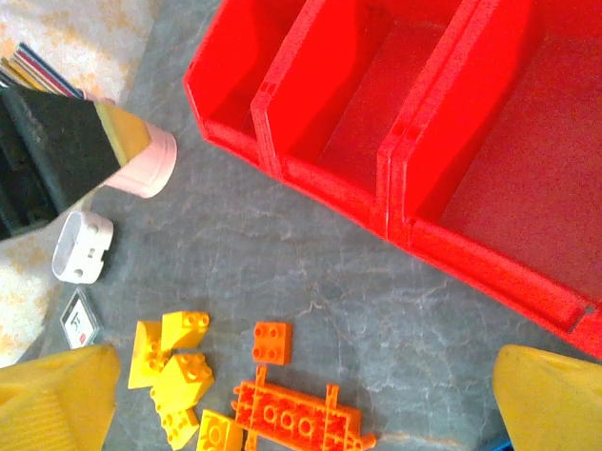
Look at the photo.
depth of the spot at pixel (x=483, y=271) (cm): 20
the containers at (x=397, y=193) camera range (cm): 21
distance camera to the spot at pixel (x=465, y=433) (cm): 22
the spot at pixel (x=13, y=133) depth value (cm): 17
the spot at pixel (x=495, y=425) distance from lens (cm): 21
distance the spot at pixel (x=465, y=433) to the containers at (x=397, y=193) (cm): 15
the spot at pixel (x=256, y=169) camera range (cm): 38
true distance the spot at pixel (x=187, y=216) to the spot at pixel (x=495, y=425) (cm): 34
